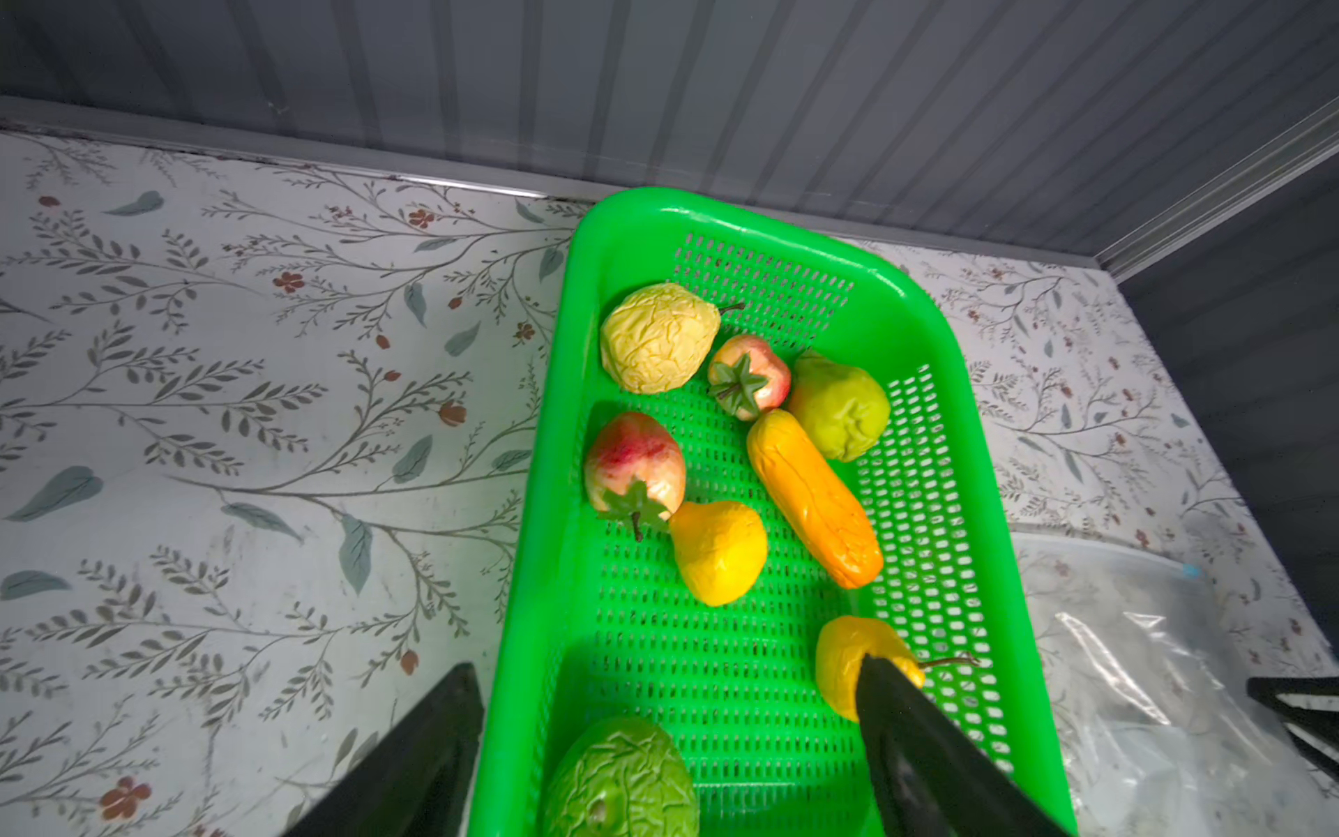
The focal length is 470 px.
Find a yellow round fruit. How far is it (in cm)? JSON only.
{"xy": [657, 333], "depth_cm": 28.8}
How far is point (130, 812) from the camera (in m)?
0.193
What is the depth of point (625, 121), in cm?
39.0
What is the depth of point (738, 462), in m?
0.343
